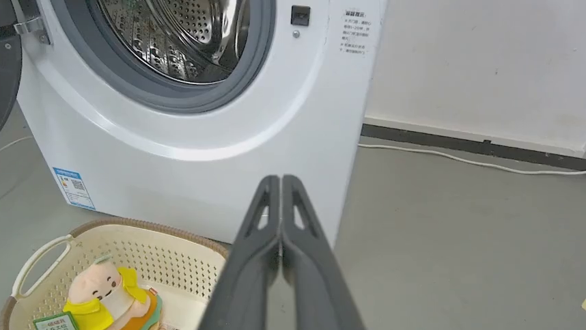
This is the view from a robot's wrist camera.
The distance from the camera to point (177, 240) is 0.554 m.
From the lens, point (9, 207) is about 0.762 m away.
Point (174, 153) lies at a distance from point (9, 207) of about 0.538 m.
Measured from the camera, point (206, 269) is 0.564 m away.
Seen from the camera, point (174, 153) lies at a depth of 0.565 m.
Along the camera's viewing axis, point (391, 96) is 0.982 m out.
